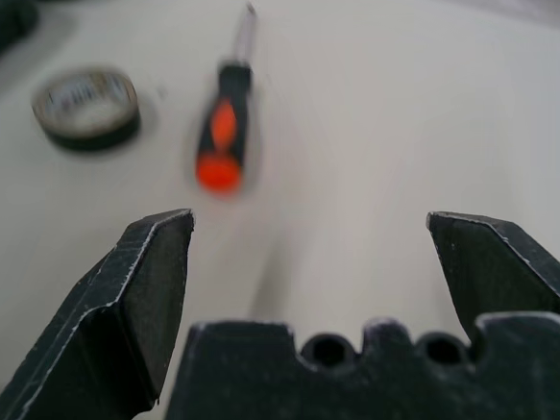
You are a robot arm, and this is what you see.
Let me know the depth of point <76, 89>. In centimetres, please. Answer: 20 centimetres
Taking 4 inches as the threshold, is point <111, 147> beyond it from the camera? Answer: yes
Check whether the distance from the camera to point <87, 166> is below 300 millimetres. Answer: yes
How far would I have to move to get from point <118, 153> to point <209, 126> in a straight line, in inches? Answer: 2 inches
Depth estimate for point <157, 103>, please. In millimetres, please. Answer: 215 millimetres
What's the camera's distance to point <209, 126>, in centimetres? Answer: 20 centimetres
